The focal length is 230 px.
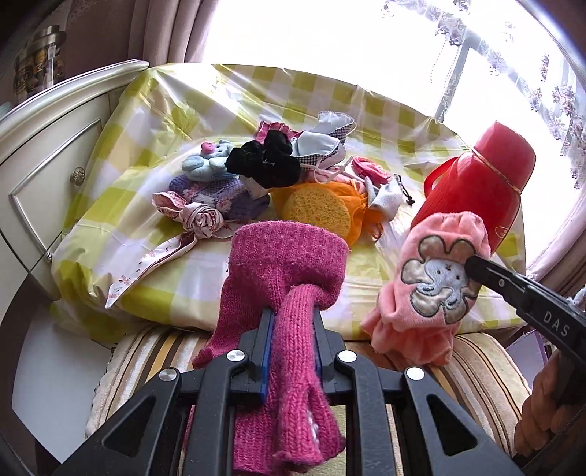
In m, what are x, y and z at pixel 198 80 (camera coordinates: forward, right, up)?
(0.340, -0.188, 0.358)

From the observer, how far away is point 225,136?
1.295 feet

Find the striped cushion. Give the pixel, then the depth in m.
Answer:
(154, 352), 0.162 m

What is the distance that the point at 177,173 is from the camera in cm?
28.0

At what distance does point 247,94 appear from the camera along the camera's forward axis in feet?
1.52

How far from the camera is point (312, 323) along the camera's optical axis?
0.323ft

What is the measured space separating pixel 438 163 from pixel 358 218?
44.1 centimetres

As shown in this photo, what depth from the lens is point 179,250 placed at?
0.21 metres

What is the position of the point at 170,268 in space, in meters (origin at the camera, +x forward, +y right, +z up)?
(0.206, -0.119, -0.016)

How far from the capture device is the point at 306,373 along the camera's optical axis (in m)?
0.07

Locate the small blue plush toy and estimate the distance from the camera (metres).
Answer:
(211,161), 0.258 metres

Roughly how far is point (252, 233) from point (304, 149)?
199mm

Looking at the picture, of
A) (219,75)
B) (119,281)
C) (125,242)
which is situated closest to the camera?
(119,281)

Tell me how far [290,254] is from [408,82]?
0.76 m

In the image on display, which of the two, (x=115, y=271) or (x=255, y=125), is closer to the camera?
(x=115, y=271)

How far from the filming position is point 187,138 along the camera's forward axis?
13.22 inches

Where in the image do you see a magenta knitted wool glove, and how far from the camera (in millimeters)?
[284,278], 122 millimeters

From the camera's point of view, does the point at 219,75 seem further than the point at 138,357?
Yes

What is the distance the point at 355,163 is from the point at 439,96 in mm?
554

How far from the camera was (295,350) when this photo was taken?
0.268 feet
